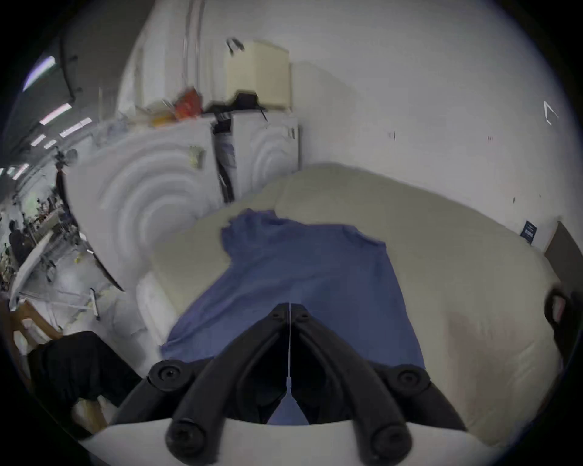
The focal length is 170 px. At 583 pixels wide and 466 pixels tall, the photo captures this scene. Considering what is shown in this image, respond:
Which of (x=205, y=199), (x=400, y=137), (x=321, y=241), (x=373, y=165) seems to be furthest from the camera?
(x=373, y=165)

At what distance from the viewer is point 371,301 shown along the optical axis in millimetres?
283

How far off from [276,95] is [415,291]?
1.17 meters

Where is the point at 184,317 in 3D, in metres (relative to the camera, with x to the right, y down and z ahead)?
(-0.196, 0.154, 0.251)

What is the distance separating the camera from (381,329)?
23.6 centimetres

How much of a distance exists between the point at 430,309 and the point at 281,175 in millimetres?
978

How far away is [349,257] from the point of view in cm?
37.4

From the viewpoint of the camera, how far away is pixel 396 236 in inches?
17.16

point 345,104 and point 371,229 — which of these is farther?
point 345,104

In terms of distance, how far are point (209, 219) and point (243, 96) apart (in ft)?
2.12

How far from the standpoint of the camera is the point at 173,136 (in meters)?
0.42

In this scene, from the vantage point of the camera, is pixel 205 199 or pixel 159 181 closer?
pixel 159 181

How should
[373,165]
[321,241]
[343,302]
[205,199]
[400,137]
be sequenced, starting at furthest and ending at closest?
[373,165] → [400,137] → [205,199] → [321,241] → [343,302]

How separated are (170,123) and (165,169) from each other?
15.6cm

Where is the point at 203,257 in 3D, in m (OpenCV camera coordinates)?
(-0.218, 0.059, 0.388)

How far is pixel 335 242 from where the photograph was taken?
415 millimetres

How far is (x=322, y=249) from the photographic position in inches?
15.56

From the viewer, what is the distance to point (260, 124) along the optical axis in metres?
0.71

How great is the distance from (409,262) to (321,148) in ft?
3.34

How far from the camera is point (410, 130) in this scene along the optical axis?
730 mm

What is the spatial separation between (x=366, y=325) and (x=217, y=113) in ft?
2.95

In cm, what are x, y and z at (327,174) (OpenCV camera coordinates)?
(18.9, -31.8, 87.5)

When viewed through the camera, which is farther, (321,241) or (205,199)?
(205,199)
